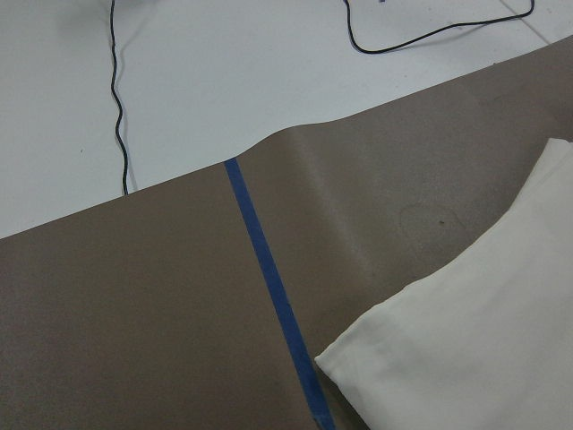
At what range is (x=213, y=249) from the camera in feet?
0.97

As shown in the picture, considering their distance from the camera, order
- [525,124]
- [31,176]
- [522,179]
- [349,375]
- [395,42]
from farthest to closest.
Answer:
[395,42], [31,176], [525,124], [522,179], [349,375]

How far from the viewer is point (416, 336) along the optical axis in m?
0.24

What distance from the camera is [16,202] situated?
0.48 metres

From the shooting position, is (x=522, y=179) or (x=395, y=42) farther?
(x=395, y=42)

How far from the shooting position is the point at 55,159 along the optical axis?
0.50 metres

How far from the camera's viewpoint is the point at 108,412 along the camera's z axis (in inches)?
9.76

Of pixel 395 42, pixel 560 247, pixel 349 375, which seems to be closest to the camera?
pixel 349 375

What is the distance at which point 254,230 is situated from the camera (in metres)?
0.30

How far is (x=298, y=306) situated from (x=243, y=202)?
9.1cm

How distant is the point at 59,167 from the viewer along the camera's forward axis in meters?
0.49

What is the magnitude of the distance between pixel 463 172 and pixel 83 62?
543 millimetres

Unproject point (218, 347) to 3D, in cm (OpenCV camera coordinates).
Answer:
(-4.3, 8.1, 26.0)

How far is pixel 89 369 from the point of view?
0.861ft

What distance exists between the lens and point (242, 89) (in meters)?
0.52

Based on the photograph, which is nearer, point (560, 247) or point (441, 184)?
point (560, 247)

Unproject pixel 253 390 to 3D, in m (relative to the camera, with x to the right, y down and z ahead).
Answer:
(-0.019, 0.101, 0.244)

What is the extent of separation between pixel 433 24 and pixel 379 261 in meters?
0.41

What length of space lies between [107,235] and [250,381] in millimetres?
154

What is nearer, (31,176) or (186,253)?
(186,253)

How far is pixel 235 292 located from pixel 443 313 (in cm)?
13.0

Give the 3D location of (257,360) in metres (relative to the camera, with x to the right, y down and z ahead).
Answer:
(-0.018, 0.087, 0.253)

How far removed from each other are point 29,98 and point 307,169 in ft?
1.52
